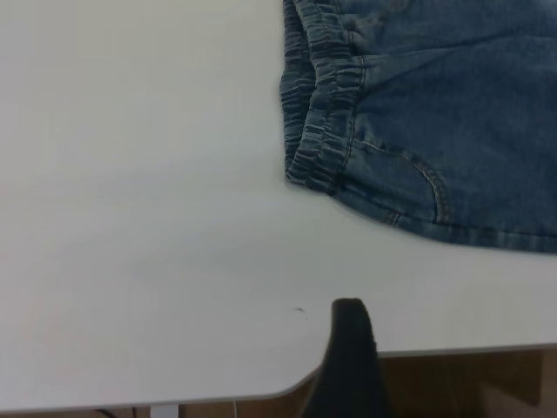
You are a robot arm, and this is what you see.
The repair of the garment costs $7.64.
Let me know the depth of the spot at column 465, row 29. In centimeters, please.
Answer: 47.8 cm
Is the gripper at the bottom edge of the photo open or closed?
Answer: It looks closed, as only a single dark shape shows with no visible gap.
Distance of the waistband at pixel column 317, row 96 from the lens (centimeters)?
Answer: 46.1 cm
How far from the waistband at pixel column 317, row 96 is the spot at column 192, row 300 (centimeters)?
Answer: 20.2 cm
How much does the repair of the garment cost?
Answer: $7.64
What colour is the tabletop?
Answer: White
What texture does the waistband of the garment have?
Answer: It is gathered into ruffled, elastic-looking folds.
